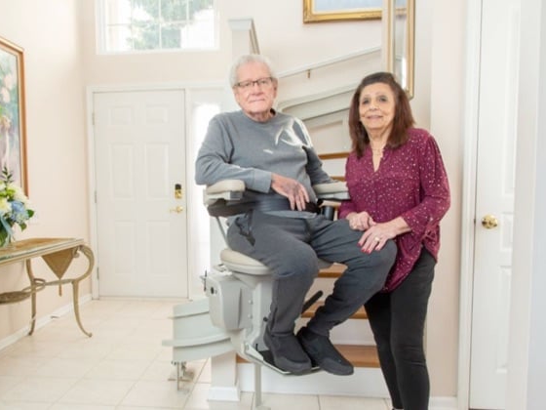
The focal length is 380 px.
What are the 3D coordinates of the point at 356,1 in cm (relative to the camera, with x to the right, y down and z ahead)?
(67, -164, 306)

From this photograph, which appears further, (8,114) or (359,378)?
(8,114)

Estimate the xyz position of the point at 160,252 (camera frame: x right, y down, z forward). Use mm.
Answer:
(-1156, 485, 3821)

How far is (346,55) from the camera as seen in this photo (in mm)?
2925

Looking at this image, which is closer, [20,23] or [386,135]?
[386,135]

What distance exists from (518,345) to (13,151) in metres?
3.27

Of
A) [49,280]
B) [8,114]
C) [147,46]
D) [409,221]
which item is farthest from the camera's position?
[147,46]

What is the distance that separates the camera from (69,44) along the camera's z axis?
11.6 feet

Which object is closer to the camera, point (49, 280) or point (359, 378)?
point (359, 378)

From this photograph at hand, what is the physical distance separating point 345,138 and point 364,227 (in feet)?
5.51

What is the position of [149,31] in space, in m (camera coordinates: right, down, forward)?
(-1.27, -1.78, 3.82)

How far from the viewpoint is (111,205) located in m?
3.83

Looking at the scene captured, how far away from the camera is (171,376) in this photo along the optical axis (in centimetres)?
225

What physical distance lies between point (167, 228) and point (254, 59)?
8.77 feet

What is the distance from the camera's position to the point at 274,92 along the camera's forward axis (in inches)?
60.1

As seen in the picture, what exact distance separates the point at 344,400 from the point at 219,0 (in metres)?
3.16

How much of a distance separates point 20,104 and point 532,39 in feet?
10.8

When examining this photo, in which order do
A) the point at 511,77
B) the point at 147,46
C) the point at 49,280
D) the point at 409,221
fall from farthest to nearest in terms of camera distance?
the point at 147,46, the point at 49,280, the point at 511,77, the point at 409,221

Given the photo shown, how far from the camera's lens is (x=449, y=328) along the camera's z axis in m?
1.88

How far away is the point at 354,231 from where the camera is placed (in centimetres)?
132

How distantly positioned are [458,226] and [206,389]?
1625mm

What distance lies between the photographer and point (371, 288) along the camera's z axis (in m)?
1.23

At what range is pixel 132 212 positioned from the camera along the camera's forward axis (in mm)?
3821
